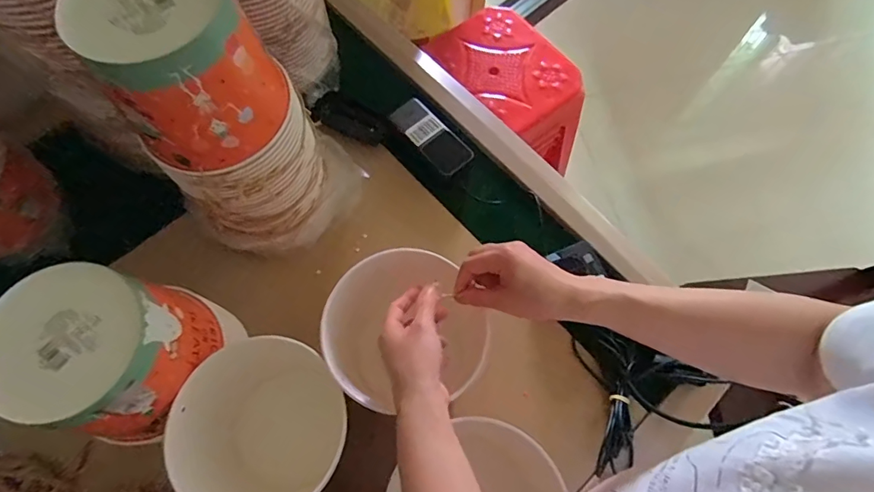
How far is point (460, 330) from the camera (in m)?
0.45
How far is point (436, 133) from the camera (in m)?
0.65
